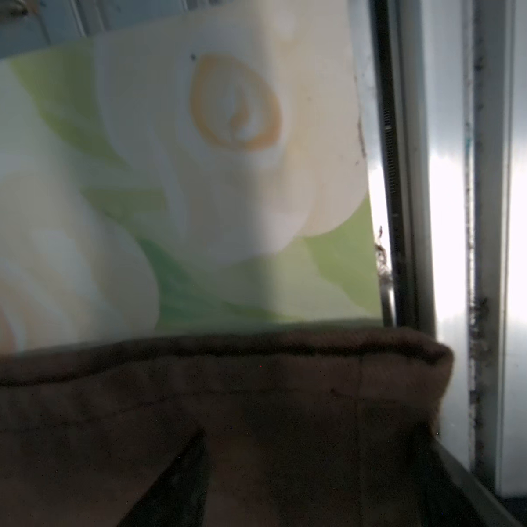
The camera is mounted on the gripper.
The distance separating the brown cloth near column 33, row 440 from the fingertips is 0.08 m.
